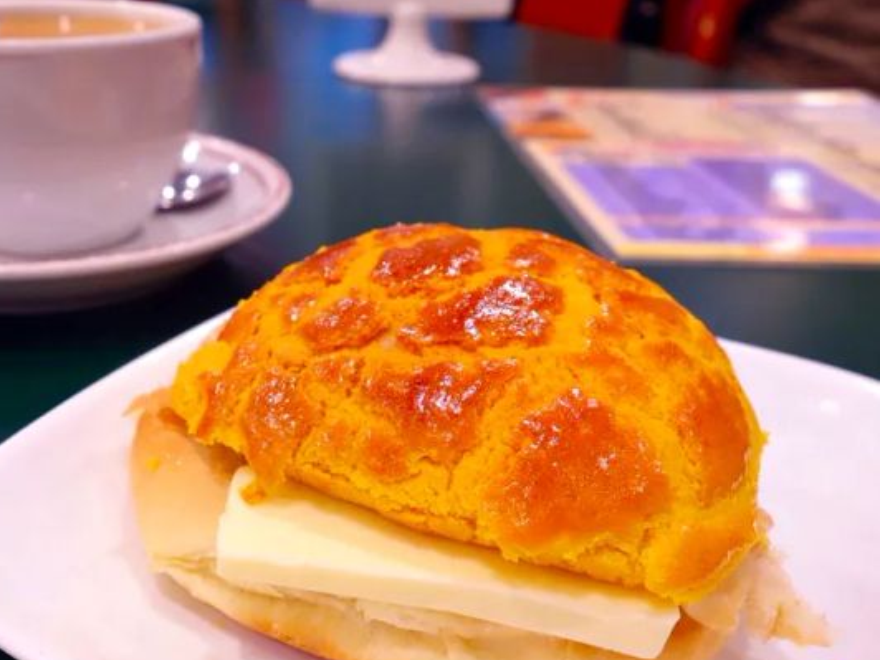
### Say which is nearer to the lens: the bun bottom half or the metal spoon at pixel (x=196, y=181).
the bun bottom half

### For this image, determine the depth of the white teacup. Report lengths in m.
0.409m

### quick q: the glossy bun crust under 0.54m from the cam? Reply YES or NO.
YES

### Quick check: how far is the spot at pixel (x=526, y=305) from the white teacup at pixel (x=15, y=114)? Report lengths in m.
0.157m

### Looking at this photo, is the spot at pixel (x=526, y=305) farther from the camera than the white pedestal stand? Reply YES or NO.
NO

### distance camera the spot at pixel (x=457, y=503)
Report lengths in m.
0.298m

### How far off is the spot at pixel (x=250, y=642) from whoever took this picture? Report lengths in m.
0.307m

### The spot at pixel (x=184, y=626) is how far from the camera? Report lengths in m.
0.309m

